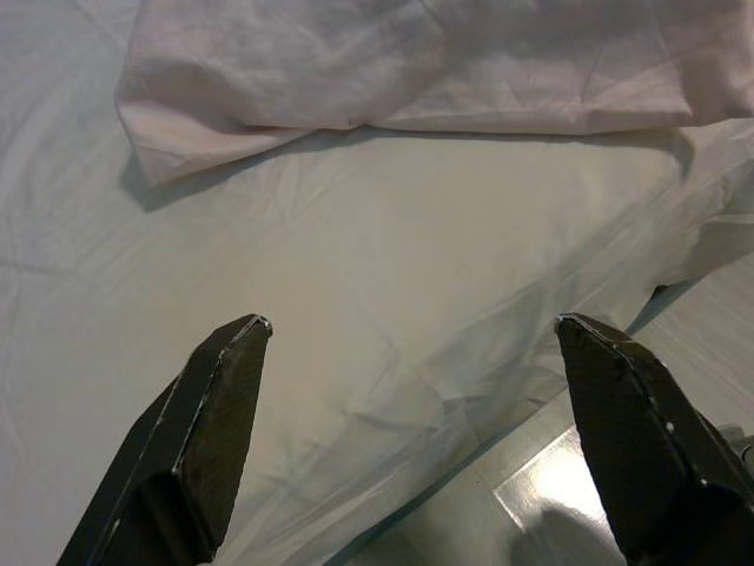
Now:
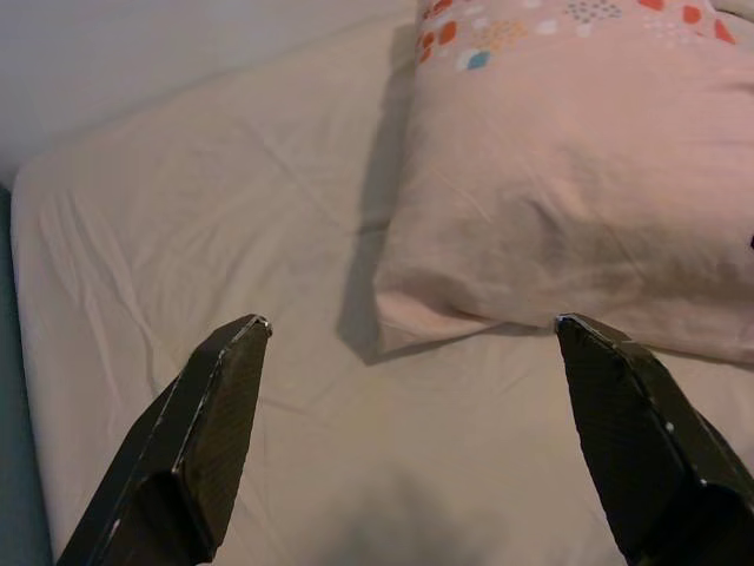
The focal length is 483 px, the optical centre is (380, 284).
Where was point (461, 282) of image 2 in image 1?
[219, 72]
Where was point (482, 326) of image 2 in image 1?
[274, 140]
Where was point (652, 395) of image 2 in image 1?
on the gripper
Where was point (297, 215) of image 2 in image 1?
[96, 67]
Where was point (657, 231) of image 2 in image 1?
out of view
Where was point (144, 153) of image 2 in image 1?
out of view
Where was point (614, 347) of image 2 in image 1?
on the gripper
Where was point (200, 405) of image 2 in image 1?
on the gripper
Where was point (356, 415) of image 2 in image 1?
[125, 269]
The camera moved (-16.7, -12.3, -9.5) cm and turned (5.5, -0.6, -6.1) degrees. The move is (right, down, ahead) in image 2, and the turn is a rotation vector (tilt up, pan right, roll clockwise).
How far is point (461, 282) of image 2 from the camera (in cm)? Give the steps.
Match in image 1: (219, 72)
Lens distortion: small
Corrected for the turn = (219, 72) rotated by (-5.5, 0.6, 6.1) degrees = (251, 111)
Disparity in x = 251 - 461 = -210 px
Pixels from centre = 251 - 380 = -129 px
Depth = (focal length * move right - pixels from centre * move ahead) / disparity = (483 * (-16.7) - (-129) * (-9.5)) / (-210) = (-8066.1 - 1225.5) / (-210) = -9291.6 / (-210) = 44.2 cm
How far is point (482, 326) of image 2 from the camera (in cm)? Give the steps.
Match in image 1: (274, 140)
Lens distortion: small
Corrected for the turn = (274, 140) rotated by (-5.5, 0.6, 6.1) degrees = (295, 180)
Disparity in x = 295 - 482 = -187 px
Pixels from centre = 295 - 380 = -85 px
Depth = (focal length * move right - pixels from centre * move ahead) / disparity = (483 * (-16.7) - (-85) * (-9.5)) / (-187) = (-8066.1 - 807.5) / (-187) = -8873.6 / (-187) = 47.5 cm
